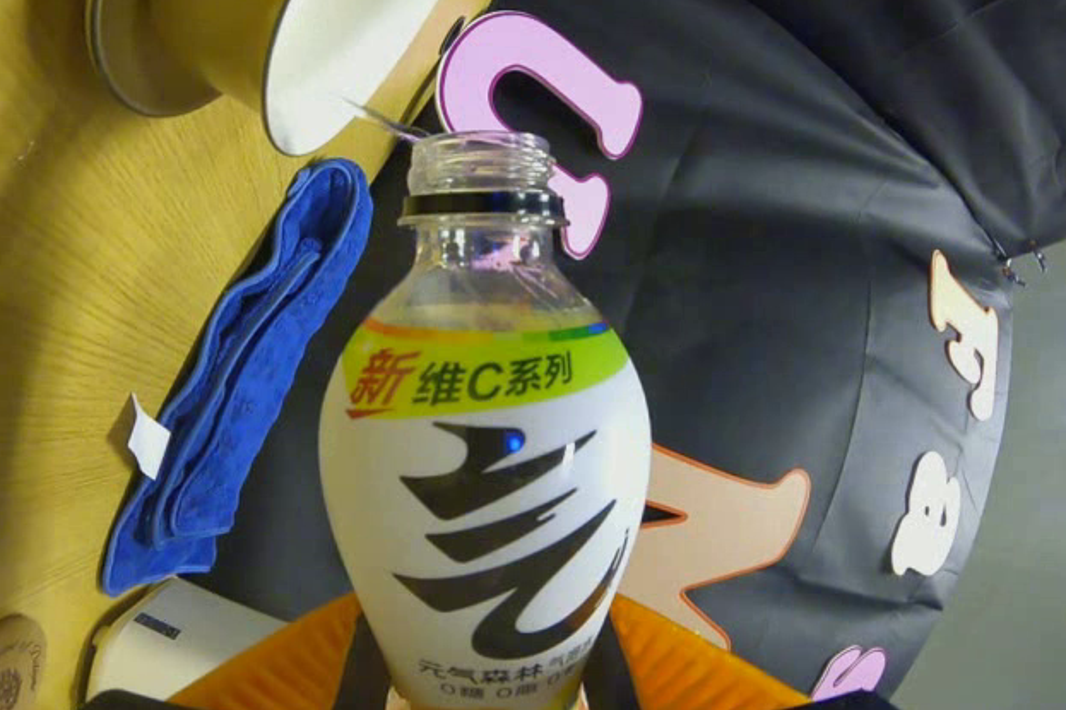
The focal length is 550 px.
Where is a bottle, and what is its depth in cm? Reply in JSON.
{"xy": [481, 421], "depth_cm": 8.6}
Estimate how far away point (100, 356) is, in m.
0.25
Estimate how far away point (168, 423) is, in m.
0.38
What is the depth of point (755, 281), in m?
0.83
